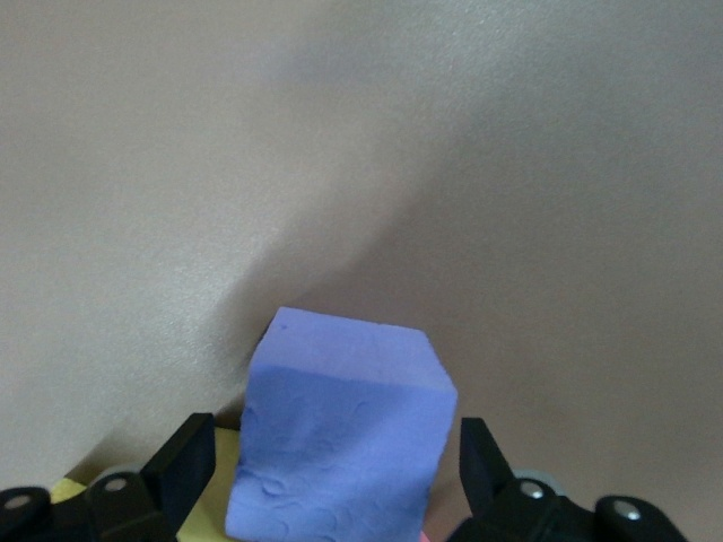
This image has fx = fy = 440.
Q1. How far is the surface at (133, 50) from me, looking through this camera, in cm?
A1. Approximately 15.8 centimetres.

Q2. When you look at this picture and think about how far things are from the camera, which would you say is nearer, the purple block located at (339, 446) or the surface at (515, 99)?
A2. The nearer one is the purple block located at (339, 446).

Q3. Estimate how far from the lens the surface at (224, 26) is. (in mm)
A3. It's about 157 millimetres away.

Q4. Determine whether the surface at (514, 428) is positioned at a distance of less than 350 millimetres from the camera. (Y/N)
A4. Y

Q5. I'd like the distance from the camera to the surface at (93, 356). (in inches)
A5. 7.1 inches.

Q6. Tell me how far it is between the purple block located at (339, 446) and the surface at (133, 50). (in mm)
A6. Just about 156 millimetres.

